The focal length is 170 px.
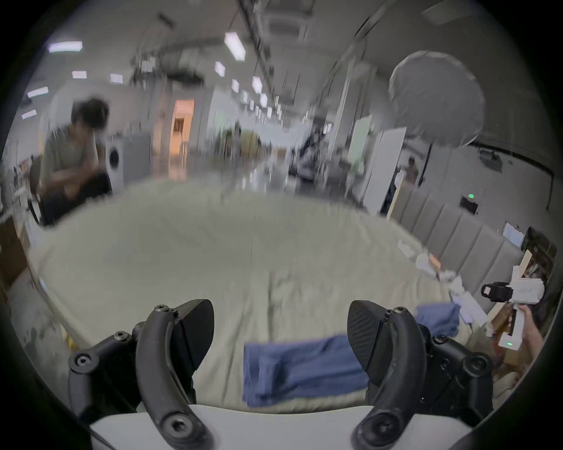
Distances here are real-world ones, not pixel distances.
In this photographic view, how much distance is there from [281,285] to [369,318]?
0.351m

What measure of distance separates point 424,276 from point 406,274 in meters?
0.133

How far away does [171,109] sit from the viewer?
4.828 metres

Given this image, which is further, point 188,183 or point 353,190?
point 353,190

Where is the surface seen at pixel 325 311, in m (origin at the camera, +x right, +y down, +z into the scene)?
(0.103, 0.205, 0.355)

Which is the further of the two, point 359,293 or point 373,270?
point 373,270

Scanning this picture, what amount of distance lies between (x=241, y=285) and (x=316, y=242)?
366 millimetres

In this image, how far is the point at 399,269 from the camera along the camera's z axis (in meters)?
0.579

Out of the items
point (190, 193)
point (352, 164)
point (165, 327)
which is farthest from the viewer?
point (352, 164)

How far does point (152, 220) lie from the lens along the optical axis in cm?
51.2

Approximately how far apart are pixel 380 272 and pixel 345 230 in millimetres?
317

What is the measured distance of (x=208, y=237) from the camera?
516 millimetres

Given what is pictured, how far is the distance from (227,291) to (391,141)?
11.766 ft

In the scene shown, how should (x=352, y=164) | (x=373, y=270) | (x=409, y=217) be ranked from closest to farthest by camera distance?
(x=373, y=270) < (x=409, y=217) < (x=352, y=164)

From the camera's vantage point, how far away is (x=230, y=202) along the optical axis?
31.99 inches

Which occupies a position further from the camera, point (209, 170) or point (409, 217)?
point (209, 170)

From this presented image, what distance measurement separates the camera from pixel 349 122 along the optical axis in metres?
4.904

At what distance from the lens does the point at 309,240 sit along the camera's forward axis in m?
0.644

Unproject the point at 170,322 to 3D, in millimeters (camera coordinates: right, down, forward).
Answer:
(-52, 45, 58)

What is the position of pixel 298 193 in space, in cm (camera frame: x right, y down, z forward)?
(34.3, -65.3, 328.8)

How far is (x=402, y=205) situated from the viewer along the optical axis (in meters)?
1.105

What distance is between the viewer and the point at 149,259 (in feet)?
1.168

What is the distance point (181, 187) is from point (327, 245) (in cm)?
88.6
